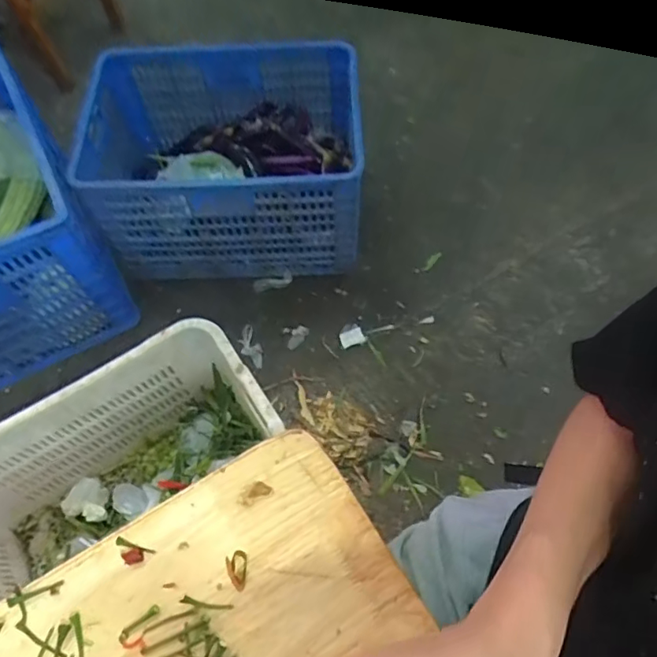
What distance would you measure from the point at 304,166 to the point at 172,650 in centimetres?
116.6

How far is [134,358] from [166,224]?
0.377 meters

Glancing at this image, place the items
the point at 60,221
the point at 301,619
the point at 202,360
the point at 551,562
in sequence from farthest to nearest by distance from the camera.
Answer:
1. the point at 202,360
2. the point at 60,221
3. the point at 301,619
4. the point at 551,562

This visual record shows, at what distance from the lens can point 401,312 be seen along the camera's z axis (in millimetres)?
1322

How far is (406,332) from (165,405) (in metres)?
0.578

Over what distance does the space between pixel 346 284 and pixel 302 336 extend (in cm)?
18.0

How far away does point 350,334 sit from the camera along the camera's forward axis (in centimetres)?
128.7

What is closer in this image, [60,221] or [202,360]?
[60,221]

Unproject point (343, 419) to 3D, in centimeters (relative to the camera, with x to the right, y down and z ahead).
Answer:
(3.2, 20.2, 118.1)

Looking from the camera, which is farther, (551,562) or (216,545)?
(216,545)

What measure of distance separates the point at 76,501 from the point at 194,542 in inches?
32.32

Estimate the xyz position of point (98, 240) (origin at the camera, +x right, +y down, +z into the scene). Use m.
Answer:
(-0.543, -0.207, 1.254)

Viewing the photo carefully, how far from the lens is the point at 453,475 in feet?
3.689

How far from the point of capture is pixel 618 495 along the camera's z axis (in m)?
0.309

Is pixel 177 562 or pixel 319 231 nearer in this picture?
pixel 177 562

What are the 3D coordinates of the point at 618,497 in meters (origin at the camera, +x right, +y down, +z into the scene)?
(0.168, 0.098, 0.308)

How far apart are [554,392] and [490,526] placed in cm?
76.6

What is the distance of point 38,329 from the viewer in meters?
1.175

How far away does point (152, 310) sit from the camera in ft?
4.535

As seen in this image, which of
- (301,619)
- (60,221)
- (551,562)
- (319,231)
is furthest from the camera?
(319,231)

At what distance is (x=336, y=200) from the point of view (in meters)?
1.141

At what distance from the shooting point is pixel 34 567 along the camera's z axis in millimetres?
1053

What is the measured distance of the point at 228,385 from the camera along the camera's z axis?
1.136 metres
